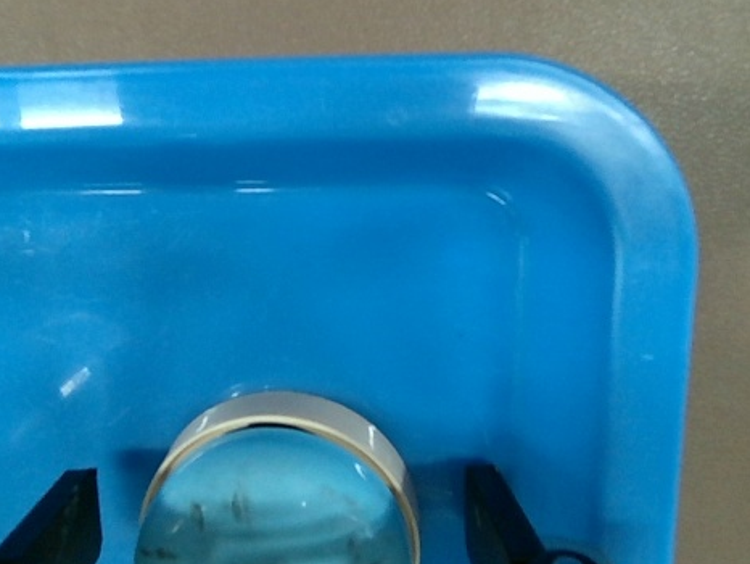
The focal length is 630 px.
What is the fingertip distance to the round bell at (277, 513)? A rough figure will do.
Roughly 5cm.
Tell me how to nudge the arm so it's aiming right at the tray at (287, 263). A rough figure will do.
Slide 0cm right and 6cm up.
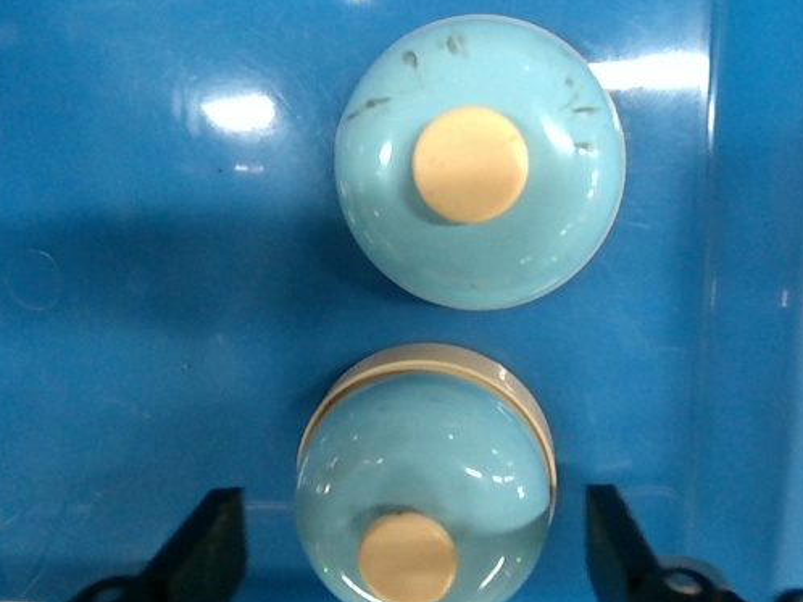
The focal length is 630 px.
What is the fingertip distance to the bell at (428, 504)? A rough figure will do.
Roughly 4cm.
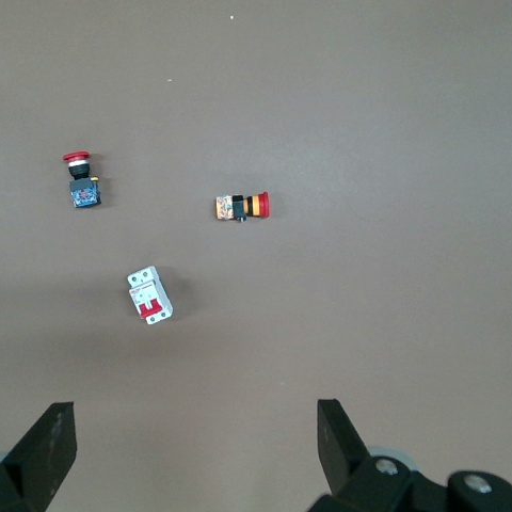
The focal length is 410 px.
What is the fingertip distance to the breaker? A rough figure will do.
Roughly 42cm.
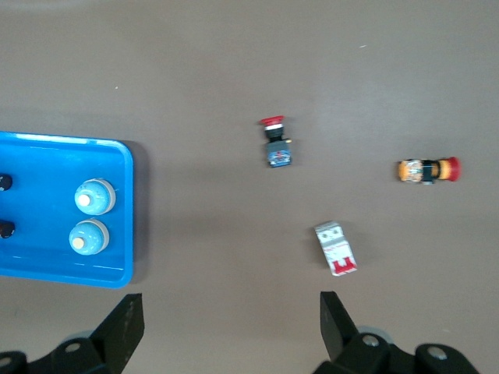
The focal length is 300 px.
What is the fingertip distance to the bells? A rough figure will do.
Roughly 42cm.
